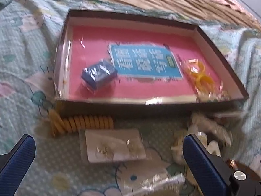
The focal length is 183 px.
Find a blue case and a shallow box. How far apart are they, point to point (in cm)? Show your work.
Blue case: pixel (97, 74), depth ~ 23.9 cm
Shallow box: pixel (223, 60), depth ~ 30.9 cm
Offset across the image ~ 24.8 cm
Depth offset = 30.9 - 23.9 = 7.0 cm
Distance = sqrt(offset across the image**2 + depth offset**2) = sqrt(24.8**2 + 7.0**2) = 25.8 cm
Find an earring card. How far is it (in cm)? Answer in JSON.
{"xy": [114, 148], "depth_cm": 18.6}
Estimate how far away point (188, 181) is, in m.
0.179
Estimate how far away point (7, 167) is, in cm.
7.3
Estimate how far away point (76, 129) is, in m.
0.203
